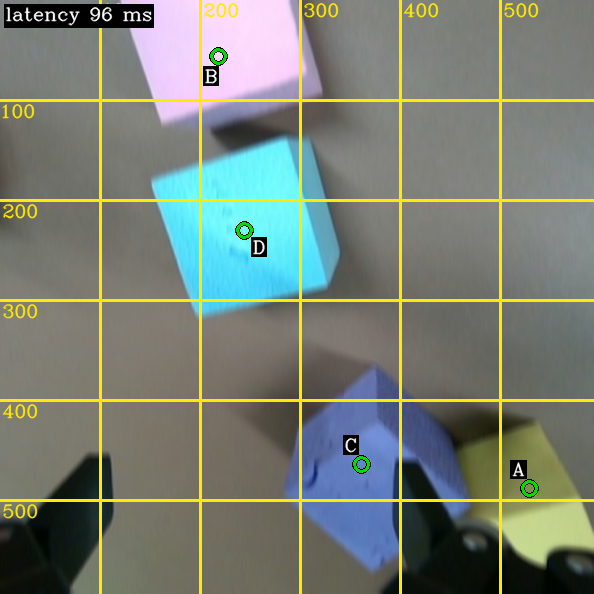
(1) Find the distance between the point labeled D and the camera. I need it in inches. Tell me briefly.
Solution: Approximately 8 in.
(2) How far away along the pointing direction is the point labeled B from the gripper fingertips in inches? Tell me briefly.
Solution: 1 in in the pointing direction.
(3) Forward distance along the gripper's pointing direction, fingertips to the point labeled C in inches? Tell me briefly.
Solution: Looks like 2 in.
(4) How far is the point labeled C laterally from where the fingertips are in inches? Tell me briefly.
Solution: Approximately 2 in to the right.
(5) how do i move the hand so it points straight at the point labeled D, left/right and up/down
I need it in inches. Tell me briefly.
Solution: Correction is 0 in to the left and 3 in up.
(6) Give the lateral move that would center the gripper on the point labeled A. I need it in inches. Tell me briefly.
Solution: I'd say 5 in to the right.
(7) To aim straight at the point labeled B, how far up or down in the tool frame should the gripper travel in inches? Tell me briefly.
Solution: Approximately 6 in up.
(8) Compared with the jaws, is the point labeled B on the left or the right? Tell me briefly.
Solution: My answer: left.
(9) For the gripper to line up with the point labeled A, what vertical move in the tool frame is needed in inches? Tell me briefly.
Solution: A correction of 1 in down.
